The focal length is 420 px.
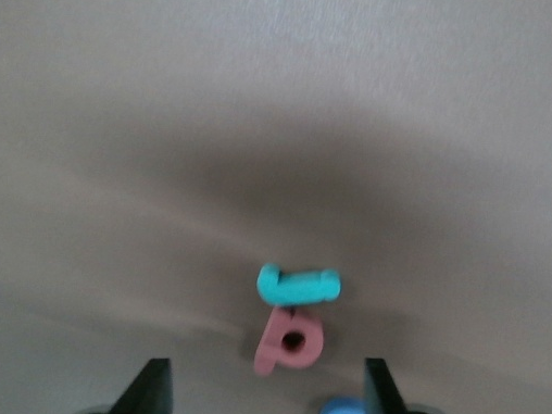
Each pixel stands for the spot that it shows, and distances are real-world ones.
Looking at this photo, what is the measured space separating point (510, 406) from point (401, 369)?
5.4cm

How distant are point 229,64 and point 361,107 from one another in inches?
1.94

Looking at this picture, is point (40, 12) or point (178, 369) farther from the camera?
point (178, 369)

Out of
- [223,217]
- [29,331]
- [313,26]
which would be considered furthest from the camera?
[29,331]

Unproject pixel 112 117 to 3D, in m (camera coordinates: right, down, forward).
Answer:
(-0.061, -0.033, 0.159)

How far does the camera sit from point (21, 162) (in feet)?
0.545

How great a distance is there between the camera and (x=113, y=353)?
0.188m

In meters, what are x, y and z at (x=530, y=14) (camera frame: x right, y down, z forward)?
(0.086, -0.065, 0.139)

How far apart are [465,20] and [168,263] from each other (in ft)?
0.468

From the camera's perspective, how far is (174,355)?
0.186 m

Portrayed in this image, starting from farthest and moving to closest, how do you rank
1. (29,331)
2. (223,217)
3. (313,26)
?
1. (29,331)
2. (223,217)
3. (313,26)

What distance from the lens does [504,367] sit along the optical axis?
0.177 meters

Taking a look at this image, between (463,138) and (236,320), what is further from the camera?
(236,320)

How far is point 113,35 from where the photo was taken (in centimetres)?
15.1

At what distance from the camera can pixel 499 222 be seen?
16.0cm

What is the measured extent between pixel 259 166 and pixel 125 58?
0.061m

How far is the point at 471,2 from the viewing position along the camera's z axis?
5.50 inches

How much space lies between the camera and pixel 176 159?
16.2 centimetres

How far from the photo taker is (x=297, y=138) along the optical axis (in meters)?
0.156

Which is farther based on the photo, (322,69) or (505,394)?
(505,394)

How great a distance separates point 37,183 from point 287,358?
0.400 ft

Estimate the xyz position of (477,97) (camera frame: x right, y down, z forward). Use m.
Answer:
(0.072, -0.039, 0.148)
